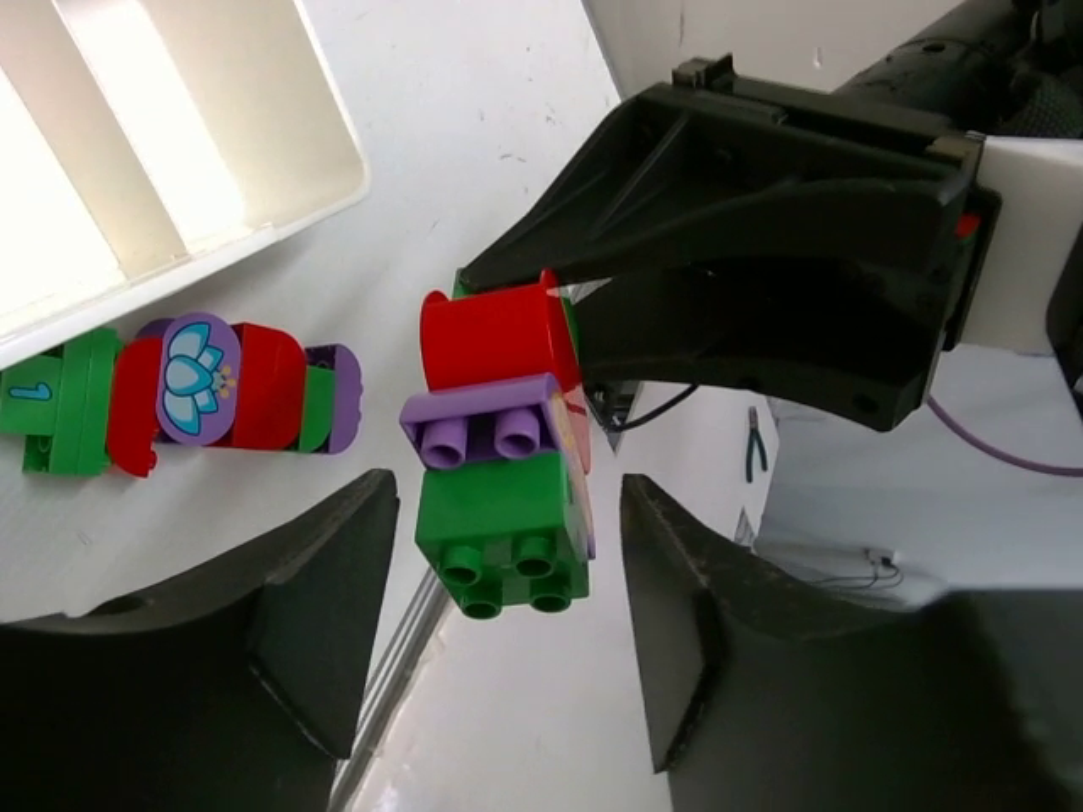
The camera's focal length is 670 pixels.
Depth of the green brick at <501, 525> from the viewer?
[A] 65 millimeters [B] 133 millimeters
B
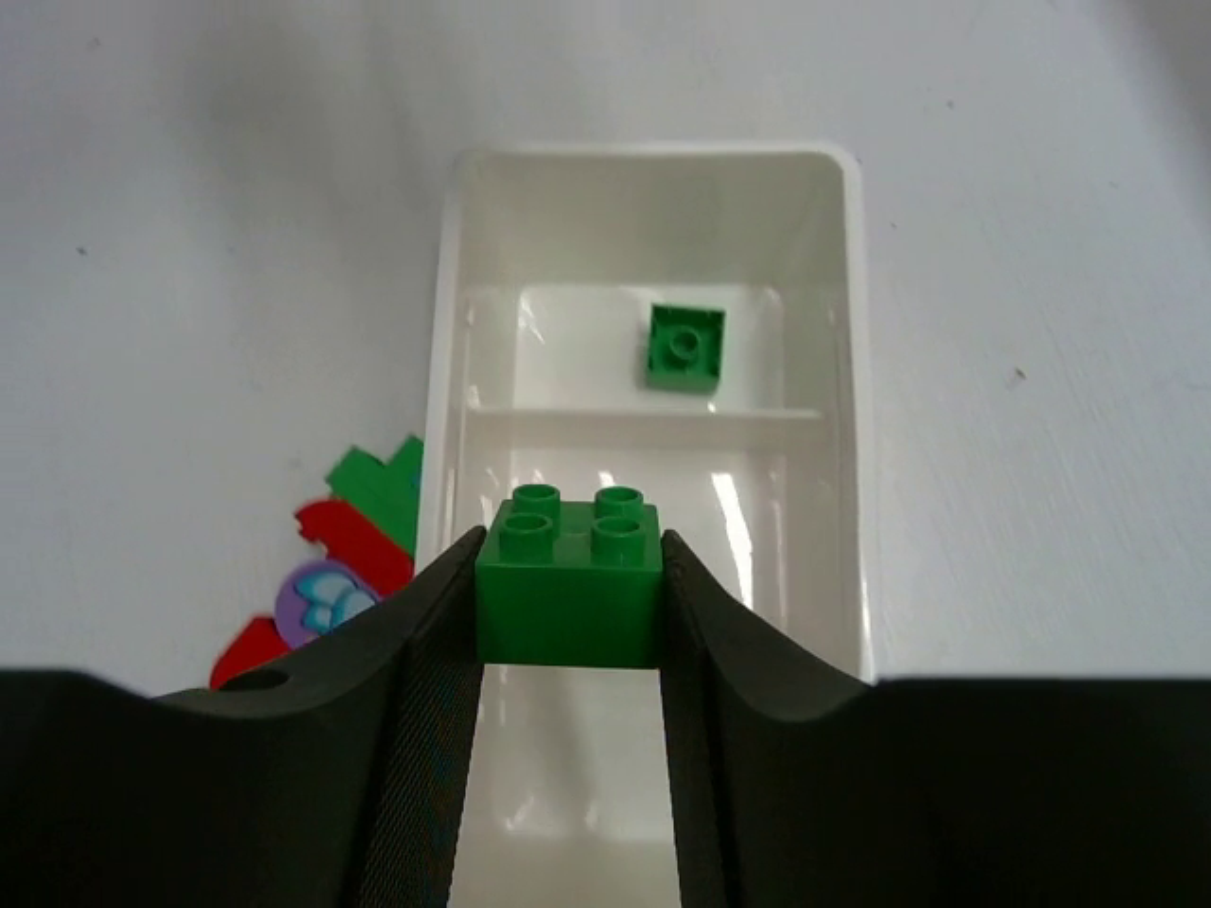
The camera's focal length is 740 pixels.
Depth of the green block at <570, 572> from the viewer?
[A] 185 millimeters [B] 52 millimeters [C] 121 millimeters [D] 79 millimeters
C
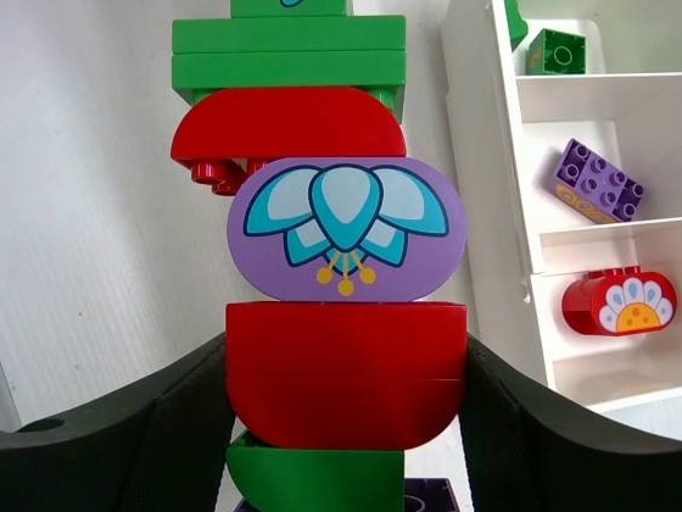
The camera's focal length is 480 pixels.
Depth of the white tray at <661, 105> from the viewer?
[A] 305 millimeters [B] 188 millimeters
A
